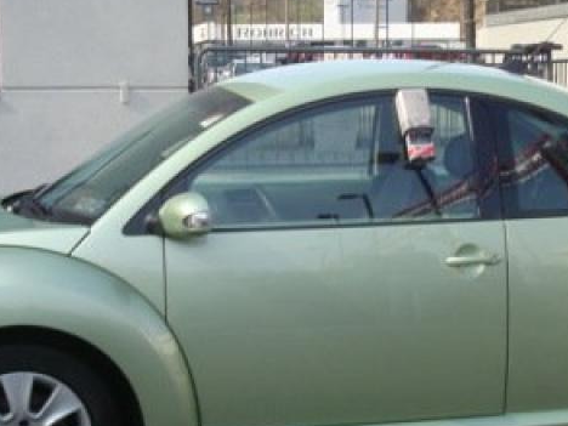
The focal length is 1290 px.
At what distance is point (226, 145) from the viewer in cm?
485

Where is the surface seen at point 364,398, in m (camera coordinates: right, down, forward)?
(0.30, 0.69, 4.81)

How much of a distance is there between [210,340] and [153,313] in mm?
229

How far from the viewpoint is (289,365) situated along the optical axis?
15.5 feet

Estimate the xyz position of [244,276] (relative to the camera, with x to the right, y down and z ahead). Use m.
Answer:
(-0.14, 0.23, 4.70)

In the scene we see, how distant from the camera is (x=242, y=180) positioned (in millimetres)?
4876

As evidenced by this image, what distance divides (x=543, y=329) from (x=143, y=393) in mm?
1533

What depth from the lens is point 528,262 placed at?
4.89 metres

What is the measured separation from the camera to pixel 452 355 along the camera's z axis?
484 cm

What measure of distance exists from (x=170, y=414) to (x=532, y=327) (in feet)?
4.62

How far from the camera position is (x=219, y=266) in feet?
15.4

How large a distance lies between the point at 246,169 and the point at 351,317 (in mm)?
686

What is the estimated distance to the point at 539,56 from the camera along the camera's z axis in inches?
390

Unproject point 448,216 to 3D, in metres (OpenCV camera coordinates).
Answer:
(0.63, 0.01, 4.92)

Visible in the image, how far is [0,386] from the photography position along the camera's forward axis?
4568 millimetres

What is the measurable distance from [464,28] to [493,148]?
83.1 feet

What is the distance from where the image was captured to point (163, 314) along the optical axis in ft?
15.3

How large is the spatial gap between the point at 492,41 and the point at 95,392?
235 feet
